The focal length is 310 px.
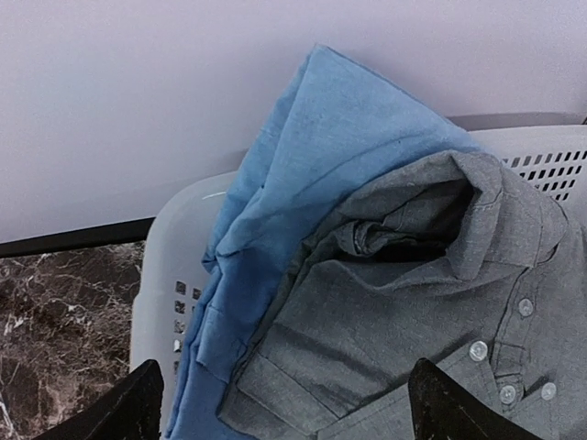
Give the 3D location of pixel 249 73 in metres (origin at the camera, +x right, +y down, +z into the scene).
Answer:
(-0.022, -0.091, 0.179)

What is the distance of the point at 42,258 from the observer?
29.6 cm

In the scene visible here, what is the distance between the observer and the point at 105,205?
286 millimetres

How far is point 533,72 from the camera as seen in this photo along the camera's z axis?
0.169m

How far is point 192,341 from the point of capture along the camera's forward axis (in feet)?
0.462

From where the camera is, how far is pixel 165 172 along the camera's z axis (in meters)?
0.255

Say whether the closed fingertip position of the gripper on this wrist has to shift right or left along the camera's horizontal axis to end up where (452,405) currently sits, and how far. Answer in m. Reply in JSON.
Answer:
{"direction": "right", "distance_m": 0.043}

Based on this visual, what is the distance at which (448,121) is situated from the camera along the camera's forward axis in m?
0.131

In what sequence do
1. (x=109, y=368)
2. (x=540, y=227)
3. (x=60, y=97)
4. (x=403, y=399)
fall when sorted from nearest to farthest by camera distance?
(x=540, y=227) < (x=403, y=399) < (x=60, y=97) < (x=109, y=368)

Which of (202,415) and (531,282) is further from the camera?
(531,282)

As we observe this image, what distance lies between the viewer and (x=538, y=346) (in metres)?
0.146

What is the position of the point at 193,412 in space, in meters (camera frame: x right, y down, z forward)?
(-0.041, 0.087, 0.120)

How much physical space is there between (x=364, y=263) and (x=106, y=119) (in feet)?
0.653

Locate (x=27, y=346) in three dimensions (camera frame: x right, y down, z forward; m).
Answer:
(-0.280, 0.136, 0.243)

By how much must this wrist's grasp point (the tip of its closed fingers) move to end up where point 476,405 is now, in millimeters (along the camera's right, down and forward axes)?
(48, -5, -34)

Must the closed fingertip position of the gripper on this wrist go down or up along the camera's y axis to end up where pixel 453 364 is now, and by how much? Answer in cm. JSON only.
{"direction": "down", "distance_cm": 2.8}

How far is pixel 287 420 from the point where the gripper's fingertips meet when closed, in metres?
0.077

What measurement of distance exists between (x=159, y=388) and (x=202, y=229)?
0.294 ft

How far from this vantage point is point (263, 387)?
153 millimetres

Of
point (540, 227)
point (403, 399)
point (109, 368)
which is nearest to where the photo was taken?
point (540, 227)

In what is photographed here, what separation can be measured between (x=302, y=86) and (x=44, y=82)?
0.592 feet

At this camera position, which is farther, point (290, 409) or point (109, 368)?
point (109, 368)

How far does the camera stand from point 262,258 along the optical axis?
17.6 centimetres

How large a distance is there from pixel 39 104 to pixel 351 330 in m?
0.260

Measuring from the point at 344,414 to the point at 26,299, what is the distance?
1.171 feet

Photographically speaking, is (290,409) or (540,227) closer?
(540,227)
